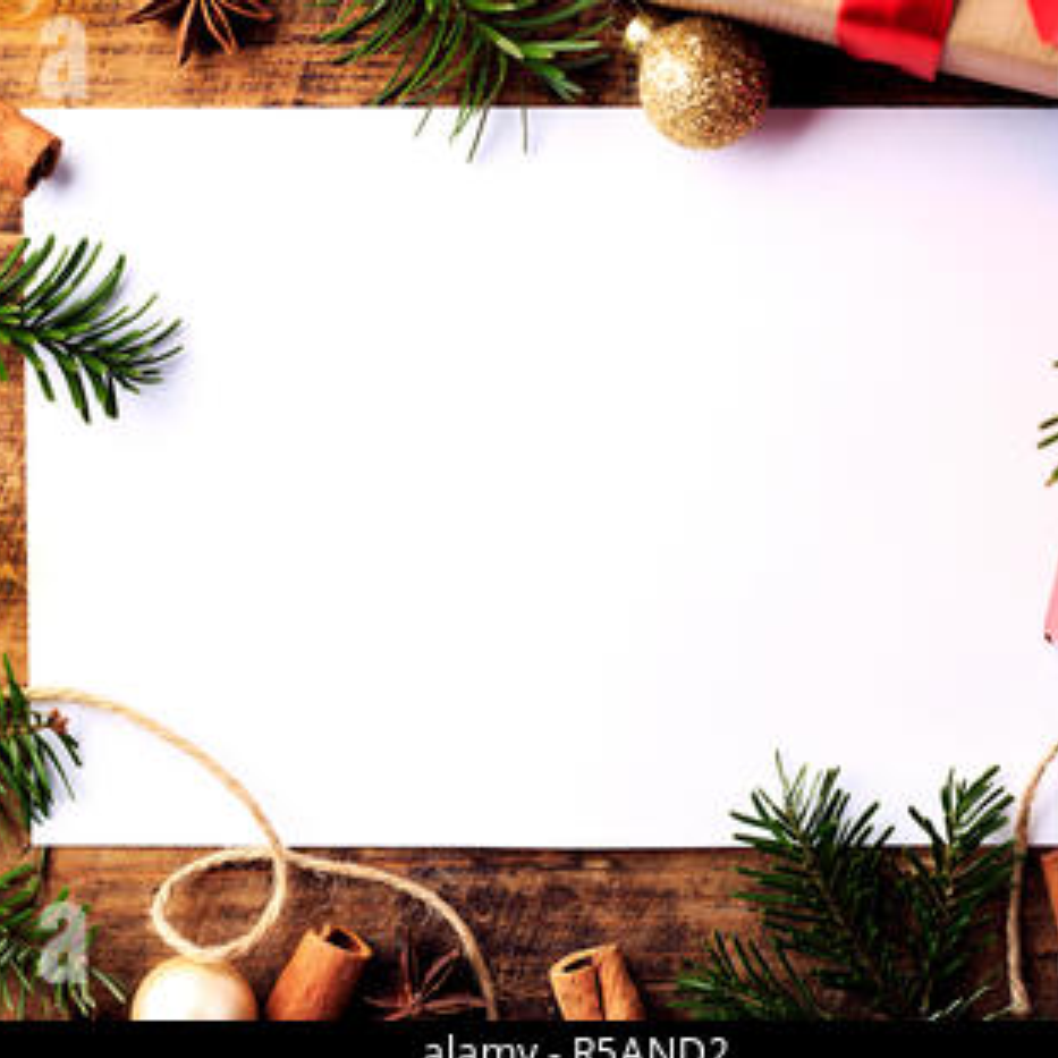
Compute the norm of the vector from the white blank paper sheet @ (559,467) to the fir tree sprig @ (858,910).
4.2 inches
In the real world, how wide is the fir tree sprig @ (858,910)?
2.8 inches
